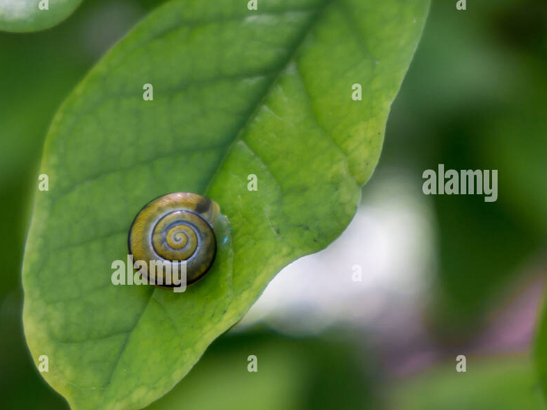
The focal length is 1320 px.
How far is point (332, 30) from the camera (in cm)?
28.5
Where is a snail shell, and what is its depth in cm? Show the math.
Location: (176, 234)
Opposite edges: (127, 243), (214, 223)
Span in the image = sqrt((214 - 127)**2 + (243 - 223)**2) = 89 px
Physical span ~ 1.9 cm
Depth = focal length * physical span / span in the image = 1320 * 1.9 / 89 = 28.2 cm
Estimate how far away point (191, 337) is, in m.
0.268
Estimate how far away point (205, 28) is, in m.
0.286
